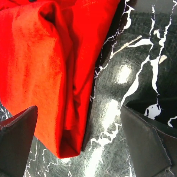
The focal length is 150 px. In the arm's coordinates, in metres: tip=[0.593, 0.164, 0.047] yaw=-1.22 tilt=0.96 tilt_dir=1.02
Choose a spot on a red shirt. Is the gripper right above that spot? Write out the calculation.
Red shirt: at (42, 73)
Where the gripper would land: (97, 101)
Offset right in the picture ≈ -0.061 m
Offset up in the picture ≈ 0.035 m
Picture right, in the arm's axes = (cos(yaw), sin(yaw)) = (cos(-1.22), sin(-1.22)) = (0.344, -0.939)
Picture up, in the arm's axes = (-sin(yaw), cos(yaw)) = (0.939, 0.344)
Move = offset right · picture right + offset up · picture up = -0.061 · (0.344, -0.939) + 0.035 · (0.939, 0.344) = (0.012, 0.069) m
Goal = tip + move = (0.593, 0.164) + (0.012, 0.069) = (0.605, 0.233) m
Distance to move = √(0.012² + 0.069²) = 0.070 m
Lined up (within 0.02 m)? 0.070 ≥ 0.02, so no
